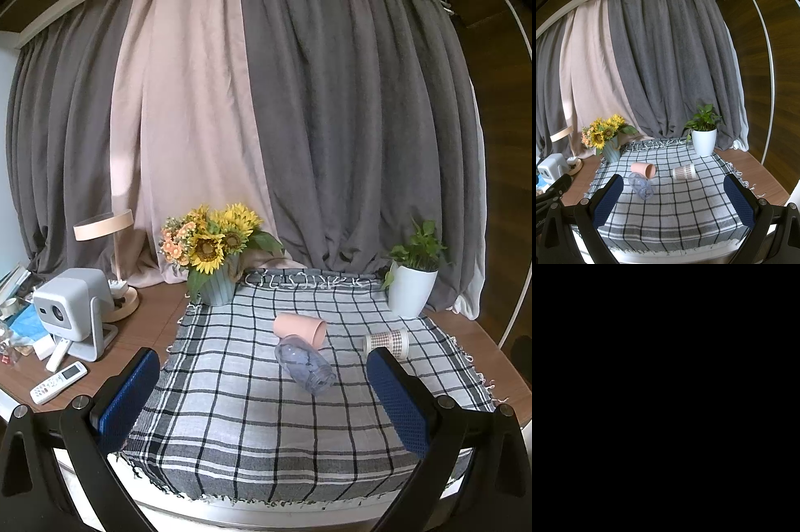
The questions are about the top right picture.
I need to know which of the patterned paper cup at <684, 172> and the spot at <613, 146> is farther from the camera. spot at <613, 146>
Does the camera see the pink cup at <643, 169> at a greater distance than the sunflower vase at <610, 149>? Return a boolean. False
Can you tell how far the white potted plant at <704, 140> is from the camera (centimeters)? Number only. 61.9
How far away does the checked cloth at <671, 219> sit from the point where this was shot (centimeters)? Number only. 33.5
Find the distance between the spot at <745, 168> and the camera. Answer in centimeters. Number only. 51.4
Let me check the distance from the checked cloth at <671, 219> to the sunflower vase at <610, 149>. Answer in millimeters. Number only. 513
